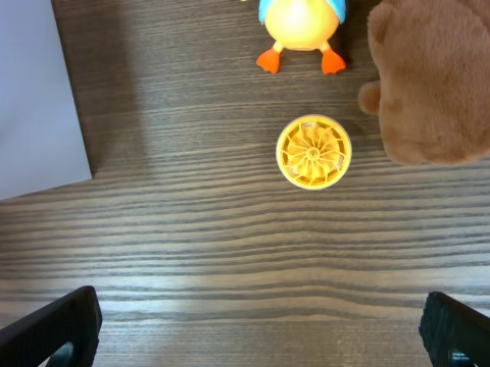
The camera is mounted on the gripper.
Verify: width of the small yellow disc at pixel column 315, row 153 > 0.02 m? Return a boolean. True
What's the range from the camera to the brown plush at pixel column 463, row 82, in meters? Looks like 0.16 m.
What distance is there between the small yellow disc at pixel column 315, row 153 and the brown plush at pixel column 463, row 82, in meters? It's about 0.09 m.
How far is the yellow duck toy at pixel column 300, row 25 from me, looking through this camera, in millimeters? It's about 200 mm away.
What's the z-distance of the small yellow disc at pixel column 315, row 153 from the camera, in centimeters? Around 22 cm.
